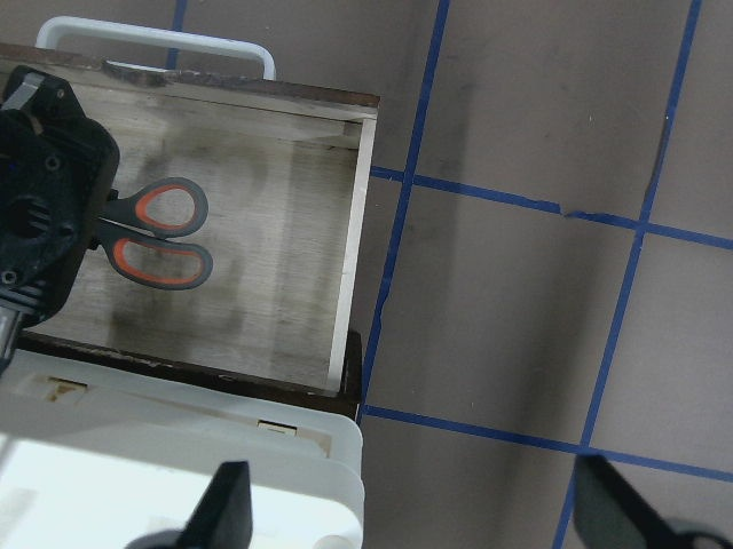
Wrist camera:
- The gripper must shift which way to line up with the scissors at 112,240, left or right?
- left
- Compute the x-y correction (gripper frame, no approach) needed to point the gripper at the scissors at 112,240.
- 0.191 metres to the left / 0.062 metres up
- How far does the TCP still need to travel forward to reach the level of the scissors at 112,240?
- 0.216 metres
